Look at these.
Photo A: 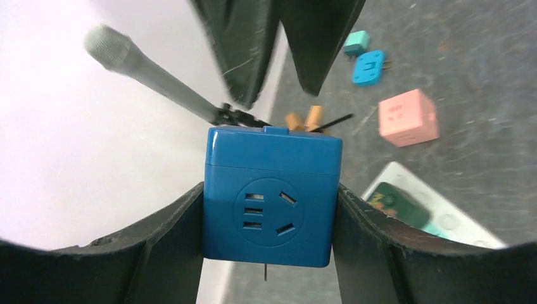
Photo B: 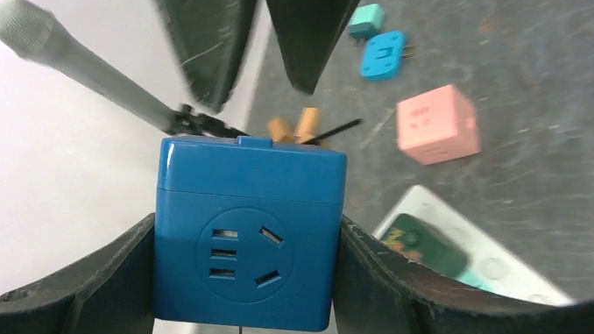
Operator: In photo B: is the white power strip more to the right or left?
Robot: right
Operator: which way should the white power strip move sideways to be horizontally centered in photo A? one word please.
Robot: left
